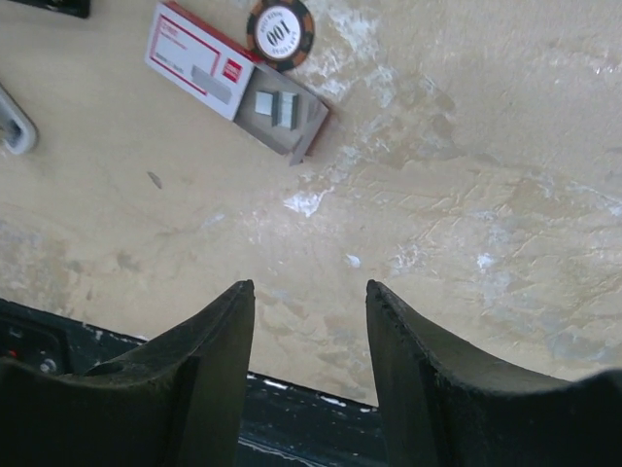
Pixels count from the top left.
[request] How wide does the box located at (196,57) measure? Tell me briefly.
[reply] 3.9 cm wide.
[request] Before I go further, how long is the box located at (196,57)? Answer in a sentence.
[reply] That's around 11.4 cm.
